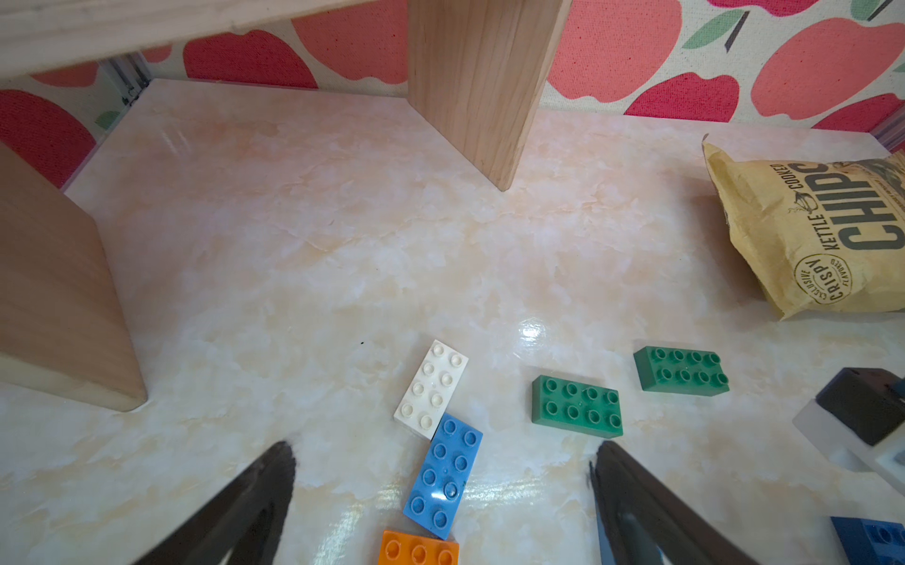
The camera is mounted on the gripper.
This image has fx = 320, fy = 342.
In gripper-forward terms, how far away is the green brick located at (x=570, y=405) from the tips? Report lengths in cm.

11.3 centimetres

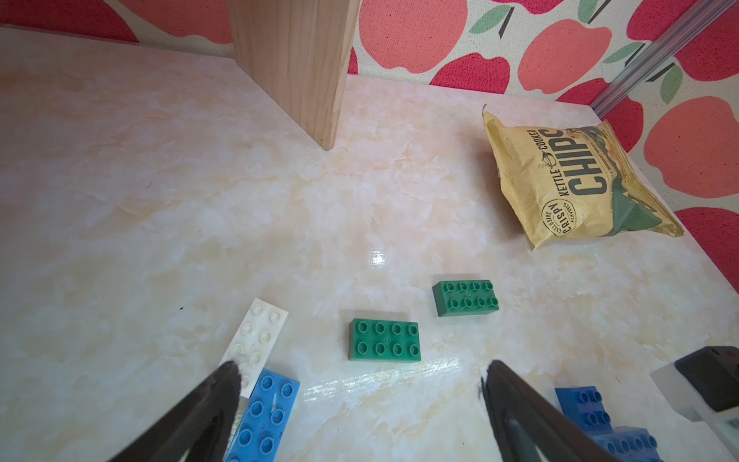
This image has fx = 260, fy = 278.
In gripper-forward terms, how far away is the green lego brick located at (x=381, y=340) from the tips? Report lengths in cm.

10.2 centimetres

